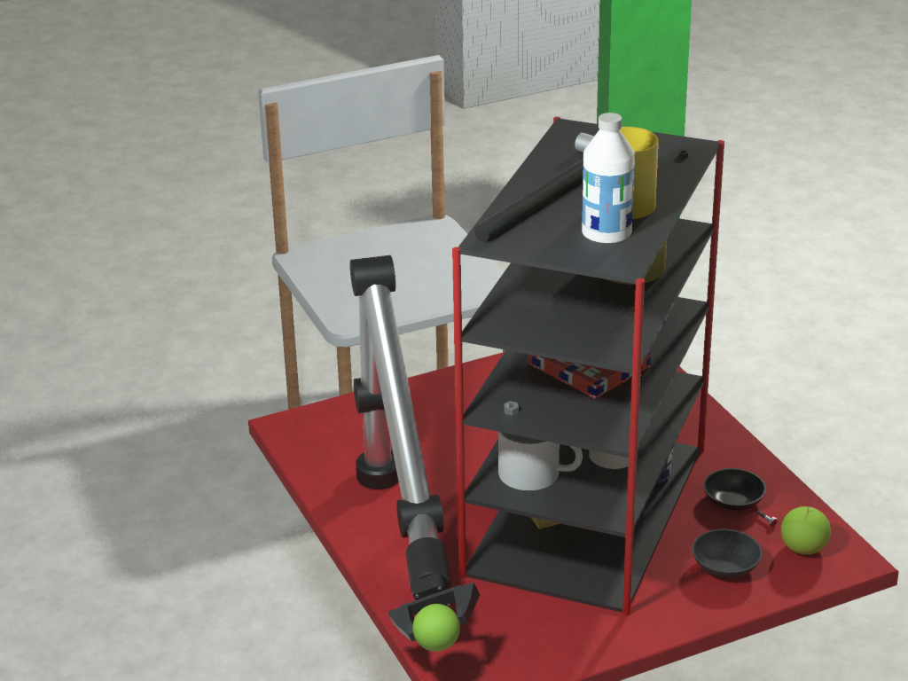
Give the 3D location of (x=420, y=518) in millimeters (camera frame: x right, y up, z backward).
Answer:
(-48, -255, -2635)

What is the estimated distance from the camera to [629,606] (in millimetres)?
2650

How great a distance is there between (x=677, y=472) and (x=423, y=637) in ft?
2.124

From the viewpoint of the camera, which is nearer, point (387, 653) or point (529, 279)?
point (529, 279)

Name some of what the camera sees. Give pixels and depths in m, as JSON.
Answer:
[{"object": "mug", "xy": [531, 462], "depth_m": 2.651}, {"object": "bowl", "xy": [726, 552], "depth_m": 2.770}]

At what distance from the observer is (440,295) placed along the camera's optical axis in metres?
3.925

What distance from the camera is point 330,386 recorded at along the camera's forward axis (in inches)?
176.05

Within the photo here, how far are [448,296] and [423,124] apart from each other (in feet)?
1.396

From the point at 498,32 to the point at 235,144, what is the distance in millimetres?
891

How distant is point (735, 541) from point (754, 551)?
0.036m

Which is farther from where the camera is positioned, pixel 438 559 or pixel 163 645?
pixel 163 645

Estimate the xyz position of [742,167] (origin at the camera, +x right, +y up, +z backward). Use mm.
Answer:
(852, 512, -5430)

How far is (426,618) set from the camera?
247.0 centimetres

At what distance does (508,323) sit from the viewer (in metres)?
2.547

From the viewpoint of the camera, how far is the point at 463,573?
273.2cm

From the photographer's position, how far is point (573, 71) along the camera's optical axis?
5.915 m

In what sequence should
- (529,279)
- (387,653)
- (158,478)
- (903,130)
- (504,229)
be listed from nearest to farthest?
1. (504,229)
2. (529,279)
3. (387,653)
4. (158,478)
5. (903,130)

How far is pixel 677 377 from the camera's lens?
2.926 m
